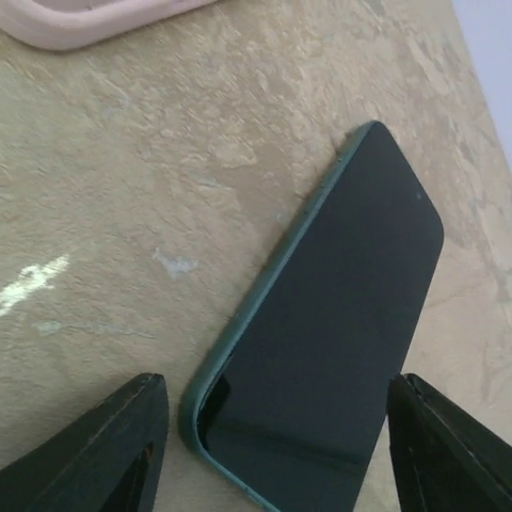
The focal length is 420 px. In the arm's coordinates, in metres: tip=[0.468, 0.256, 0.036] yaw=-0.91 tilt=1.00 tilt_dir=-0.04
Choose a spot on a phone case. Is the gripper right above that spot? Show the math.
Phone case: pixel (200, 388)
Where the gripper would land: (233, 394)
Gap right in the image ≈ -0.009 m
Gap up in the image ≈ 0.002 m
Image right, in the arm's axes = (cos(yaw), sin(yaw)) = (cos(-0.91), sin(-0.91)) = (0.614, -0.790)
Image up, in the arm's axes = (-sin(yaw), cos(yaw)) = (0.790, 0.614)
Move = gap right × image right + gap up × image up = -0.009 × (0.614, -0.790) + 0.002 × (0.790, 0.614) = (-0.004, 0.008) m
Goal = tip + move = (0.468, 0.256) + (-0.004, 0.008) = (0.464, 0.264) m
Length of the move = √((-0.004)² + 0.008²) = 0.009 m
Lined up (within 0.02 m)? 0.009 < 0.02, so yes
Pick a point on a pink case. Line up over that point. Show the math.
Pink case: pixel (45, 24)
Where the gripper would land: (233, 394)
Gap right in the image ≈ -0.054 m
Gap up in the image ≈ 0.082 m
Image right, in the arm's axes = (cos(yaw), sin(yaw)) = (cos(-0.91), sin(-0.91)) = (0.614, -0.790)
Image up, in the arm's axes = (-sin(yaw), cos(yaw)) = (0.790, 0.614)
Move = gap right × image right + gap up × image up = -0.054 × (0.614, -0.790) + 0.082 × (0.790, 0.614) = (0.032, 0.093) m
Goal = tip + move = (0.468, 0.256) + (0.032, 0.093) = (0.500, 0.349) m
Length of the move = √(0.032² + 0.093²) = 0.098 m
Lined up before the move (within 0.02 m)? 0.098 ≥ 0.02, so no
